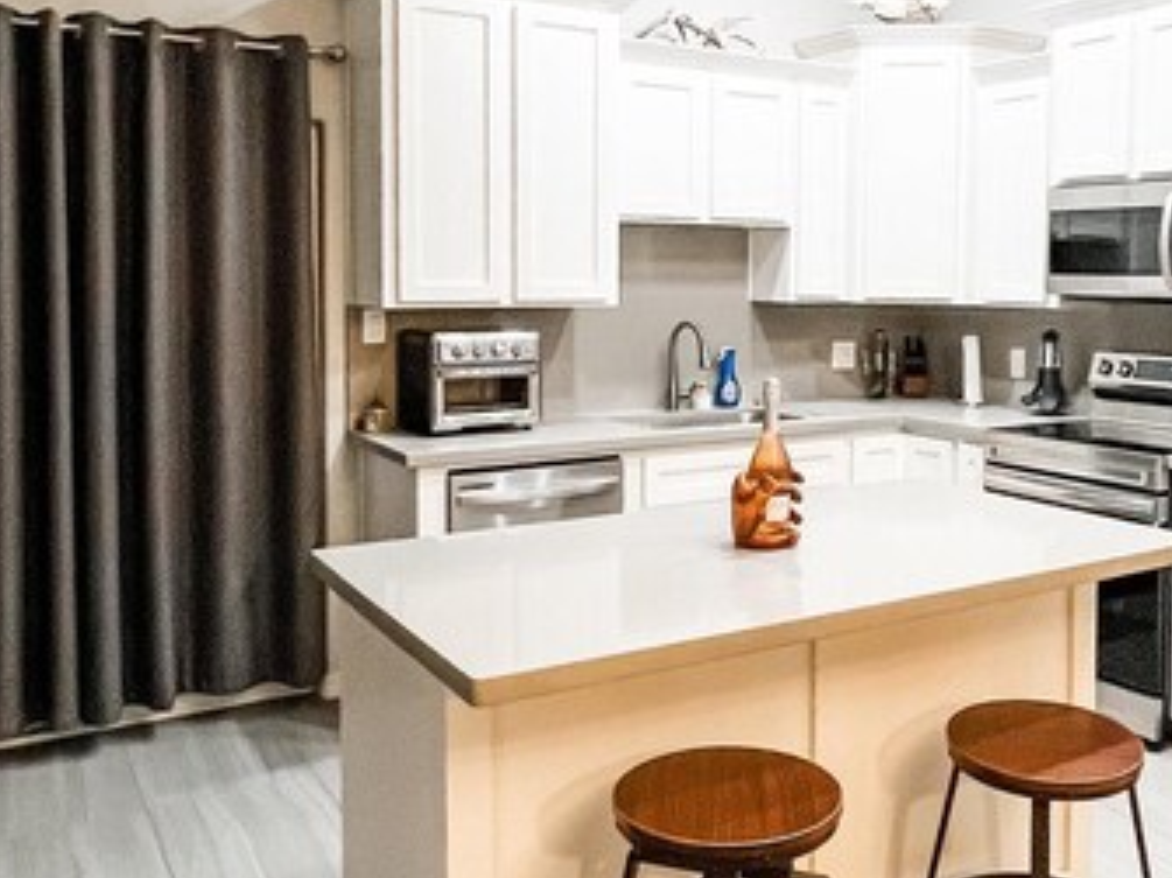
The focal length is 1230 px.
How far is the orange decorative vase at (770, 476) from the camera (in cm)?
240.2
